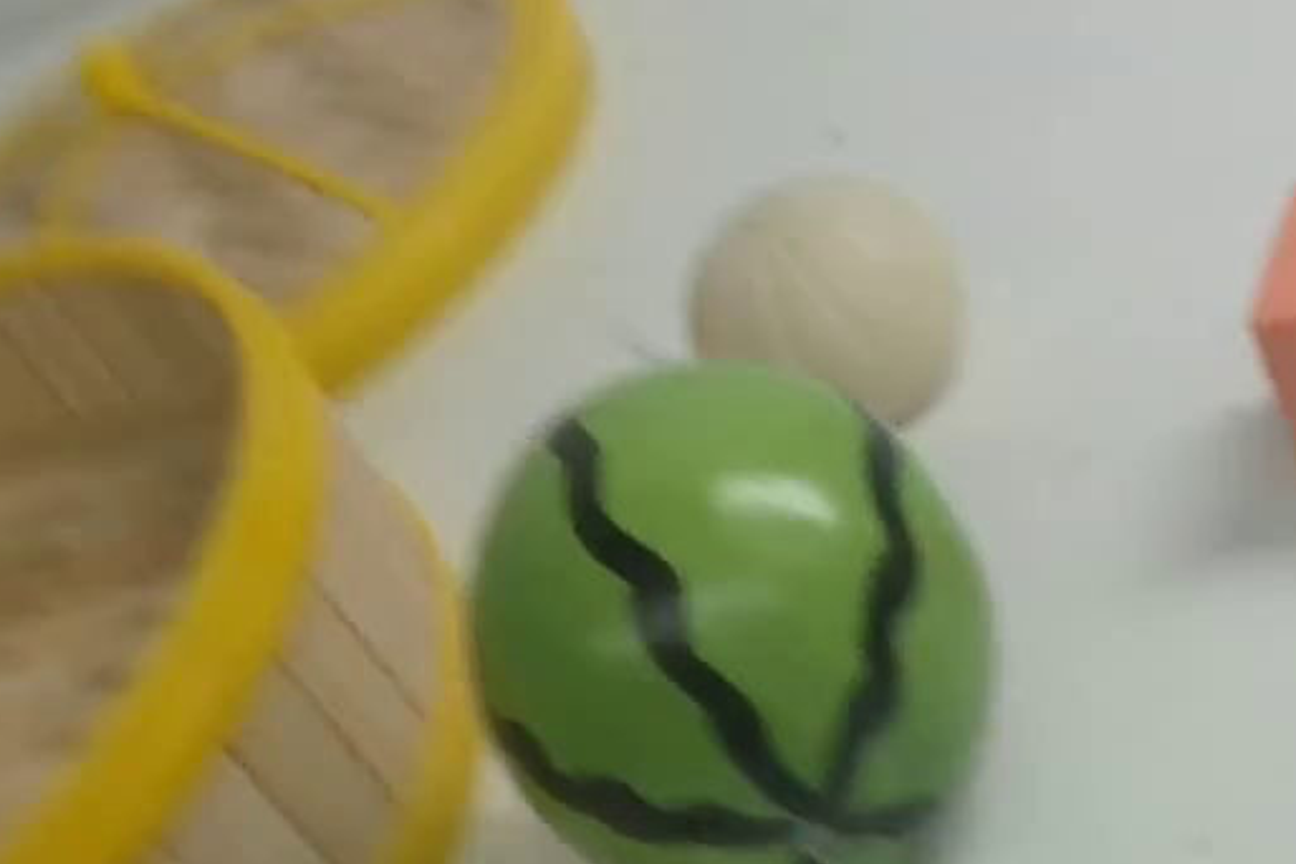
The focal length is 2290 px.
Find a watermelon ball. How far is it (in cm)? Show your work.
Pixel: (733, 627)
Edges: (473, 639), (991, 639)
Size in the image = 991 - 473 = 518 px
True size ~ 7.0 cm
Depth = focal length * true size / size in the image = 2290 * 7.0 / 518 = 30.9 cm
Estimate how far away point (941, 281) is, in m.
0.404
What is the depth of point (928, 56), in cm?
51.0
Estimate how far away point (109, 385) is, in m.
0.468
